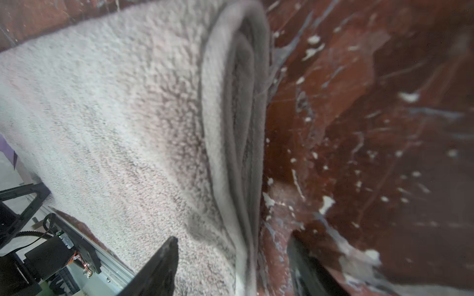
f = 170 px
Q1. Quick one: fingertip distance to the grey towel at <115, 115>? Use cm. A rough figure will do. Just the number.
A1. 9

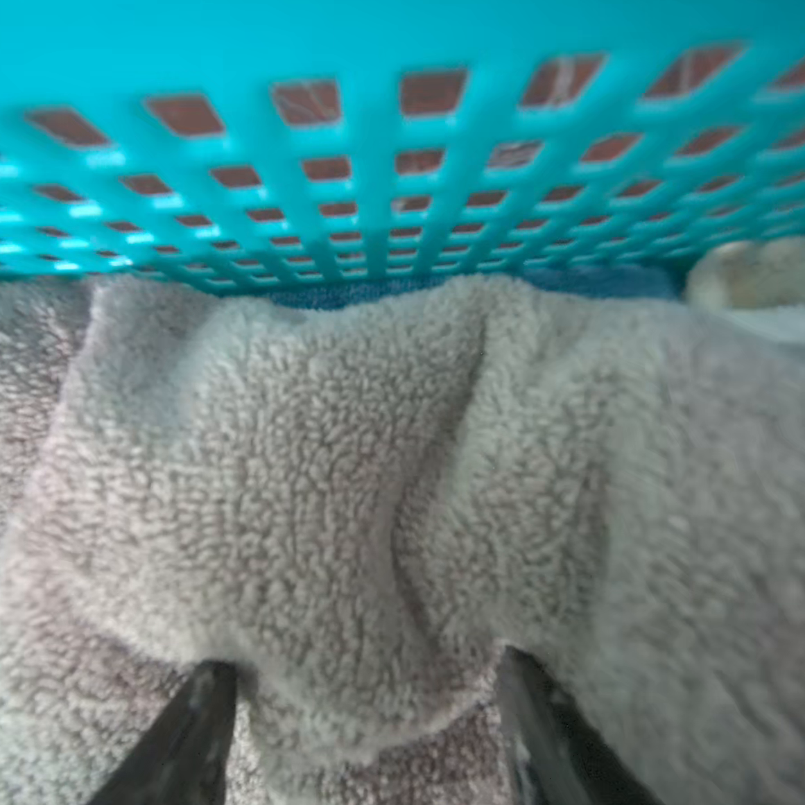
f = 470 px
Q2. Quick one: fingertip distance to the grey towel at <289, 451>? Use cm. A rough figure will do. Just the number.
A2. 4

